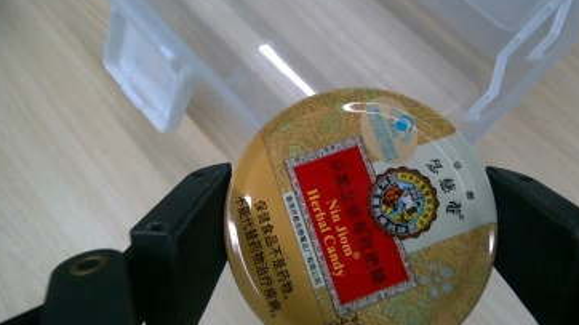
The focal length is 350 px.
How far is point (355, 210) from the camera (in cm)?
7.6
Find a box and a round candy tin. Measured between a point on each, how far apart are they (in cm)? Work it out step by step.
Box: pixel (447, 34), depth ≈ 30.6 cm
Round candy tin: pixel (360, 207), depth ≈ 7.6 cm
Gap in the image plane ≈ 15.8 cm
Depth gap = 30.6 - 7.6 = 23.0 cm
Total distance = √(gap in the image plane² + depth gap²) = √(15.8² + 23.0²) = 27.9 cm
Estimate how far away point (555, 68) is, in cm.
30.3
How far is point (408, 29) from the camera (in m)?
0.30
